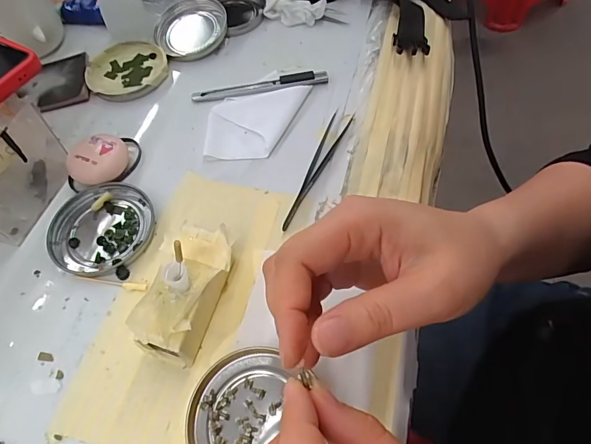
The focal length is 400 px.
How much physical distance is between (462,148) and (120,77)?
1.11 m

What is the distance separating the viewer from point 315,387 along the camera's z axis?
0.16m

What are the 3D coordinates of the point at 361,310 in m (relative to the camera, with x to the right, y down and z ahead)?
(0.026, 0.035, 0.164)

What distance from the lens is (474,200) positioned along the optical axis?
1.33 meters

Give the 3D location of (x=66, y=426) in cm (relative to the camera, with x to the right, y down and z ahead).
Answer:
(-13.7, 12.2, 23.5)

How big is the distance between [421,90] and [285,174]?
0.474ft

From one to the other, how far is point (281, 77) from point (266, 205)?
0.14m

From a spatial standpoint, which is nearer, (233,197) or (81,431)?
(81,431)

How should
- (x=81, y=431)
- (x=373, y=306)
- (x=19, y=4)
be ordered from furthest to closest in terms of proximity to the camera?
(x=19, y=4), (x=81, y=431), (x=373, y=306)

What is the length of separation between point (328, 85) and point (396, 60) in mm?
63

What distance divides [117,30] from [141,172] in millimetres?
199

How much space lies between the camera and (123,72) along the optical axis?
40.2 centimetres

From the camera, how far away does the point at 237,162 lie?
1.099ft

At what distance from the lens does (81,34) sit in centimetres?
45.3

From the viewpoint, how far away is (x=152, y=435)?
231 mm

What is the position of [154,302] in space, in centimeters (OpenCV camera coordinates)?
(-8.5, 4.8, 24.0)

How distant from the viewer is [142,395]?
0.24 m

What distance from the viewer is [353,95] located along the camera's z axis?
1.206 ft

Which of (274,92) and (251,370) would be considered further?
(274,92)

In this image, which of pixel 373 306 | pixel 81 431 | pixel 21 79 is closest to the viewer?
pixel 373 306

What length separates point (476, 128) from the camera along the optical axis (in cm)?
122.2

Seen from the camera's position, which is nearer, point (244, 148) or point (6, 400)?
point (6, 400)

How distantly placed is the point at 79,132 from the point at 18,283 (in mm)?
149
